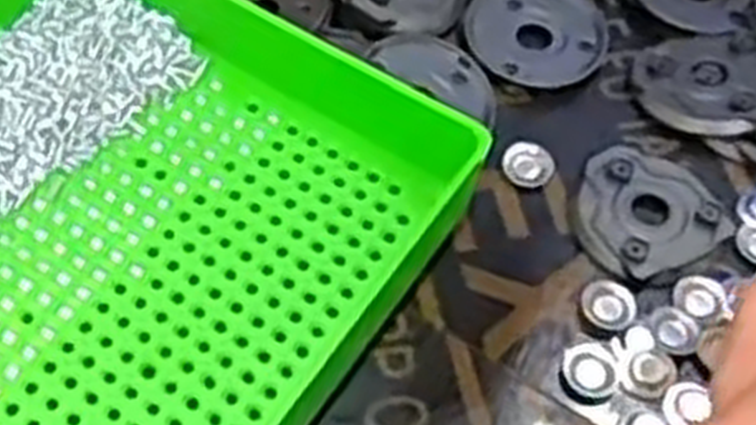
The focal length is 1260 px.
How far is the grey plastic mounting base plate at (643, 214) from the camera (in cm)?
35.6
